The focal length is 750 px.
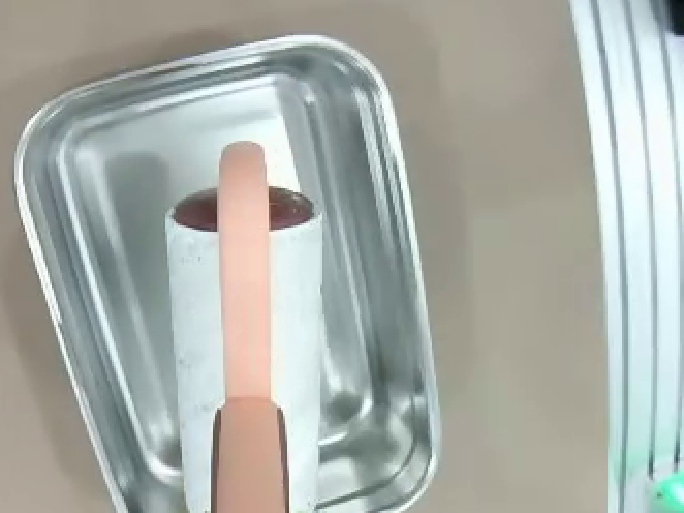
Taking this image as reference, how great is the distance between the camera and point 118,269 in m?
0.288

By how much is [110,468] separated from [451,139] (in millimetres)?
192

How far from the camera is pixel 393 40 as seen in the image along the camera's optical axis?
30.3 centimetres

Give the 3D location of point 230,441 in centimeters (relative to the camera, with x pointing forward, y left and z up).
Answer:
(15.4, 2.3, -3.9)

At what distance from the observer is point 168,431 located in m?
0.304

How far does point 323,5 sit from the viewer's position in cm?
29.2

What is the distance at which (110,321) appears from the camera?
288 mm

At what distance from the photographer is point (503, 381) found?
352mm

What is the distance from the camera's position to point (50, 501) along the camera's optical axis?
29.8cm

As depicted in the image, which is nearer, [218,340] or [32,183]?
[218,340]

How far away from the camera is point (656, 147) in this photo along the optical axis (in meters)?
0.528

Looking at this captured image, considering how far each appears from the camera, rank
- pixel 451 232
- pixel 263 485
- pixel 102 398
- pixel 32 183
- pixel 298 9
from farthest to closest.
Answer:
pixel 451 232, pixel 298 9, pixel 102 398, pixel 32 183, pixel 263 485

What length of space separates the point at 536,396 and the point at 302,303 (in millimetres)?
204

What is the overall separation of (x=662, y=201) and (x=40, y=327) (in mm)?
451

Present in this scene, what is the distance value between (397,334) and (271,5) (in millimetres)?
138

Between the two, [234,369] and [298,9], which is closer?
[234,369]

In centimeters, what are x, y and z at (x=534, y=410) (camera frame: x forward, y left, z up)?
(36.1, -9.7, -7.4)

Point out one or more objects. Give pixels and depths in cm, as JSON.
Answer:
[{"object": "shiny metal pan", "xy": [46, 180], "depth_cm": 24.2}, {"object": "cleaning roller", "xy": [246, 317], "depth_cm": 17.2}]
